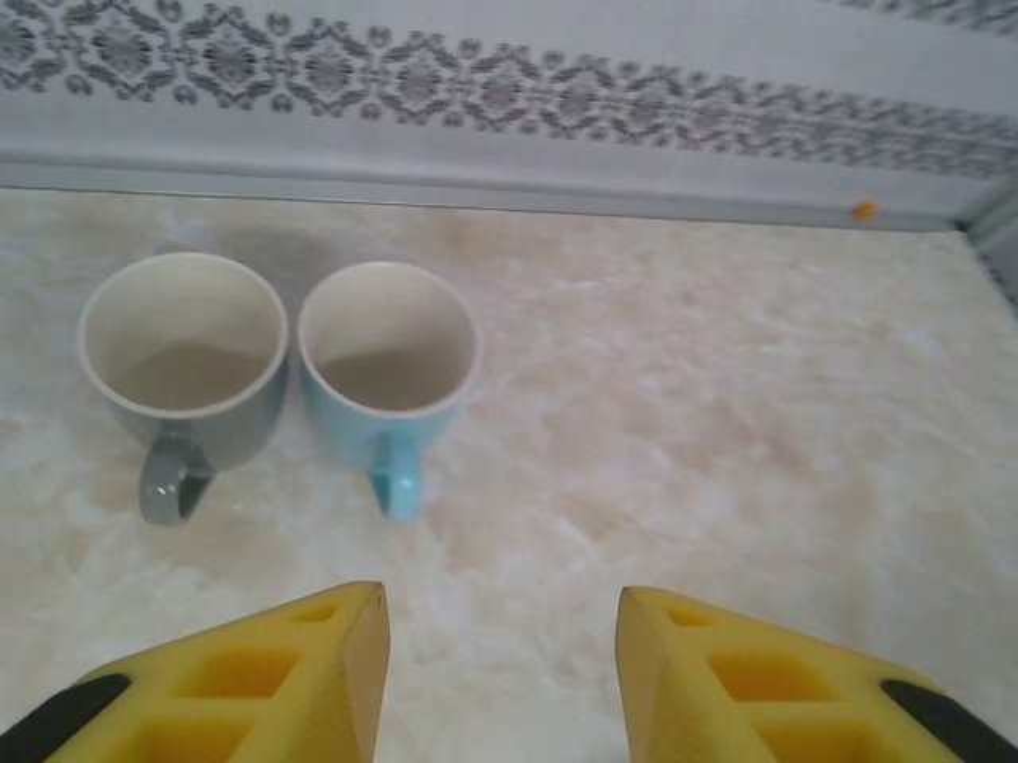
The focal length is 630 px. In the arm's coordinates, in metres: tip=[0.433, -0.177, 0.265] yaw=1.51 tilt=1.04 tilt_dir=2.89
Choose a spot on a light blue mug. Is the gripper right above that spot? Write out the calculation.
Light blue mug: pixel (390, 342)
Going straight down, the gripper lands at: (344, 719)
Offset right in the picture ≈ -0.006 m (as if seen from straight overhead; perspective puts the point's pixel right of the landing spot)
Offset up in the picture ≈ 0.173 m
Picture right, in the arm's axes = (cos(yaw), sin(yaw)) = (cos(1.51), sin(1.51)) = (0.061, 0.998)
Picture up, in the arm's axes = (-sin(yaw), cos(yaw)) = (-0.998, 0.061)
Move = offset right × picture right + offset up × picture up = -0.006 × (0.061, 0.998) + 0.173 × (-0.998, 0.061) = (-0.173, 0.005) m
Target = tip + move = (0.433, -0.177) + (-0.173, 0.005) = (0.260, -0.172) m
Length of the move = √((-0.173)² + 0.005²) = 0.173 m
Lined up (within 0.02 m)? 0.173 ≥ 0.02, so no
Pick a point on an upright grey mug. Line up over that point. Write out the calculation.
Upright grey mug: pixel (182, 337)
Going straight down, the gripper lands at: (344, 719)
Offset right in the picture ≈ -0.106 m
Offset up in the picture ≈ 0.161 m
Picture right, in the arm's axes = (cos(yaw), sin(yaw)) = (cos(1.51), sin(1.51)) = (0.061, 0.998)
Picture up, in the arm's axes = (-sin(yaw), cos(yaw)) = (-0.998, 0.061)
Move = offset right × picture right + offset up × picture up = -0.106 × (0.061, 0.998) + 0.161 × (-0.998, 0.061) = (-0.167, -0.096) m
Target = tip + move = (0.433, -0.177) + (-0.167, -0.096) = (0.266, -0.273) m
Length of the move = √((-0.167)² + (-0.096)²) = 0.193 m
Lined up already (within 0.02 m)? 0.193 ≥ 0.02, so no
